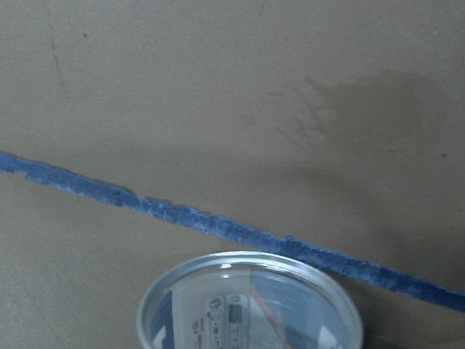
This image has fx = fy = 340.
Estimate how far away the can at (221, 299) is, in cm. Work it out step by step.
Real size ≈ 9.3 cm
Edges: (142, 299), (350, 299)
Apparent size = 350 − 142 = 208 px
Depth = focal length × real size ÷ apparent size = 340 × 9.3 ÷ 208 = 15.2 cm
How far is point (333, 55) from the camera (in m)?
0.129
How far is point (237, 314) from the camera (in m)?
0.155
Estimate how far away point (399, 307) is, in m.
0.150
